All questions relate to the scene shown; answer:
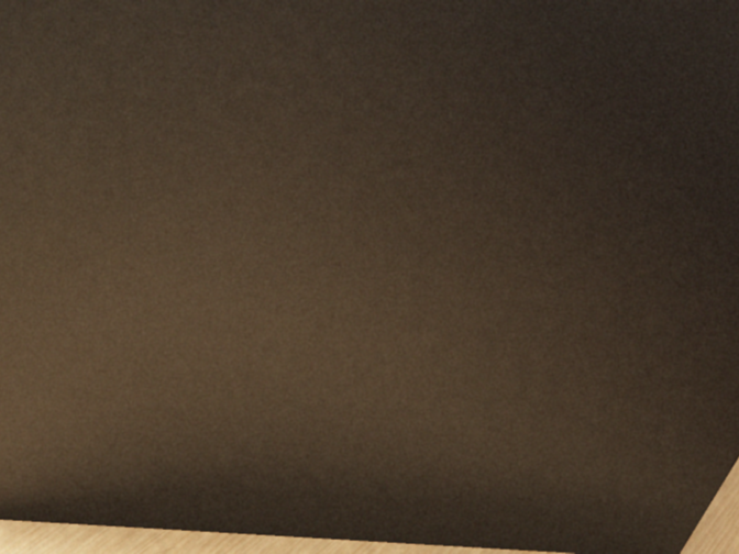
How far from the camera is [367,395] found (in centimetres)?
41.4

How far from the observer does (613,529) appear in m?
0.49

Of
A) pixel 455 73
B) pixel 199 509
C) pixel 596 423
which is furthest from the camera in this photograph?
pixel 199 509

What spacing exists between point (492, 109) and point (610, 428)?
199 mm

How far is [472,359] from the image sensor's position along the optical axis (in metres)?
0.40

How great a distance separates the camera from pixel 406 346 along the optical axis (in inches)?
15.41

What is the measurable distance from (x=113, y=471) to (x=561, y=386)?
24.5 centimetres

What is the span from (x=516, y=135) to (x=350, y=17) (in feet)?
0.26

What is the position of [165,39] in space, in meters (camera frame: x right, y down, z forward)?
(-0.071, -0.083, 0.290)

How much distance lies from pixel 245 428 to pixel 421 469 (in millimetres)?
99

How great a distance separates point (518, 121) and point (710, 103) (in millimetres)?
69

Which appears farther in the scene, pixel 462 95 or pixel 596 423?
pixel 596 423

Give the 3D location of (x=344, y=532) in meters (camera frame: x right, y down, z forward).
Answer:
(-0.015, 0.152, 0.495)

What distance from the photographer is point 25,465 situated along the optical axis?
0.46 m

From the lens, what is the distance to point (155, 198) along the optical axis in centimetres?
33.6

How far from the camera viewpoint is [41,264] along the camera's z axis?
1.177 ft

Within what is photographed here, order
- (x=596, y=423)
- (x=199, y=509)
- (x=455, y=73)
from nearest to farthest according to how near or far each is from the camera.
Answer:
(x=455, y=73) → (x=596, y=423) → (x=199, y=509)

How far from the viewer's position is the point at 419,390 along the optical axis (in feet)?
1.35

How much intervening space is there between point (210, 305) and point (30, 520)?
21.9 centimetres

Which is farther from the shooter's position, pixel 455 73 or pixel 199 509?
pixel 199 509

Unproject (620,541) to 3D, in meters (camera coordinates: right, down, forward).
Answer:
(0.148, 0.156, 0.498)

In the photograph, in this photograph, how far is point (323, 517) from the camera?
485 millimetres
